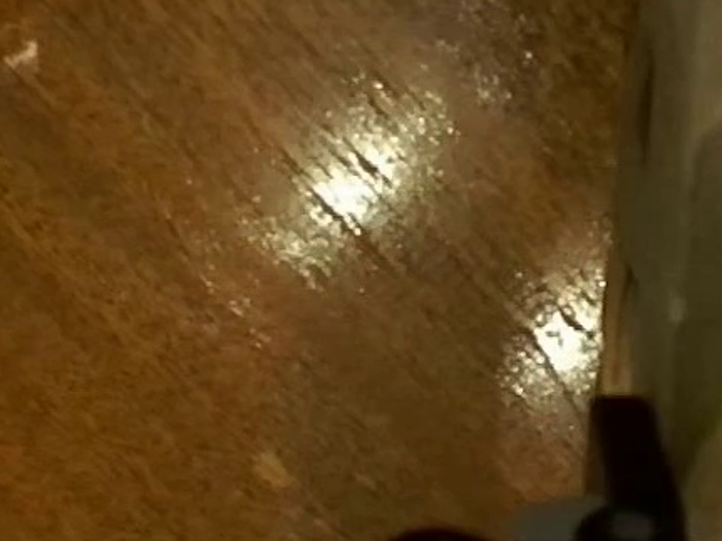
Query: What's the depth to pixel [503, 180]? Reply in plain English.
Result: The estimated depth of pixel [503, 180] from the camera is 270 millimetres.
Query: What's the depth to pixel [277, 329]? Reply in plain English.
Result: The estimated depth of pixel [277, 329] from the camera is 293 millimetres.
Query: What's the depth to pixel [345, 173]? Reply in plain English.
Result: The estimated depth of pixel [345, 173] from the camera is 276 millimetres.
